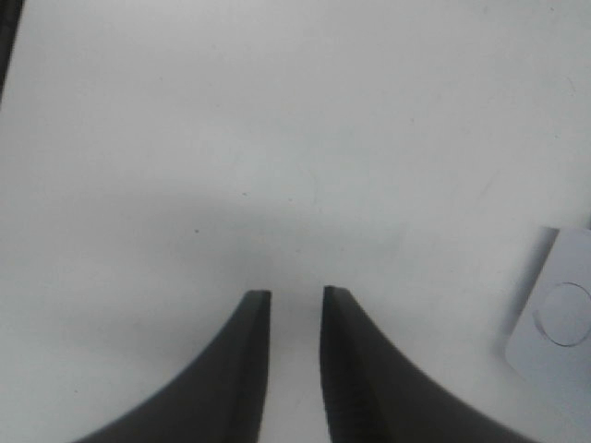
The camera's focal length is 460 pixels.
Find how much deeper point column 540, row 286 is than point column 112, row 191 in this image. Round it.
2 inches.
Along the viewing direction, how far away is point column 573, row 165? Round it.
11 inches.
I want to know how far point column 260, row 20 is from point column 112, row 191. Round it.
5 inches.
